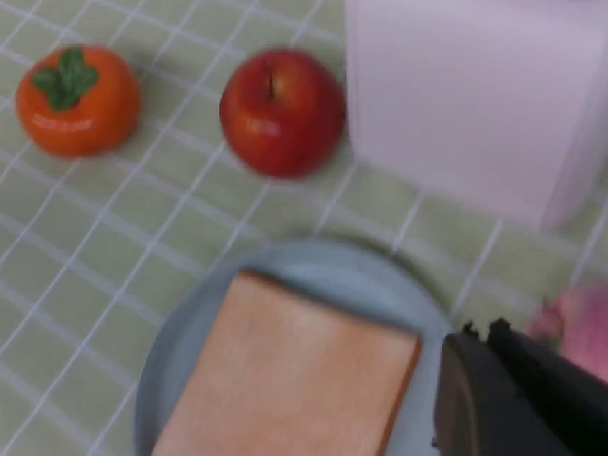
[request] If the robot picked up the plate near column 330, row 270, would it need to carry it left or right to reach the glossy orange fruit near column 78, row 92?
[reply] Left
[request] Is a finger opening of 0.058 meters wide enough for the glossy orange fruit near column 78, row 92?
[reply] No
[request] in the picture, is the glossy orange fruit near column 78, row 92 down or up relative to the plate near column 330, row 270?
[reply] Up
